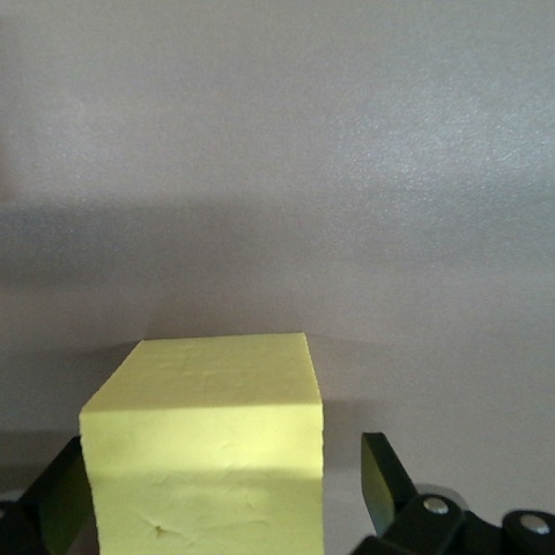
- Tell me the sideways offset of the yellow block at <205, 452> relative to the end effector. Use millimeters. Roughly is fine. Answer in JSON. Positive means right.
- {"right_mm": -3}
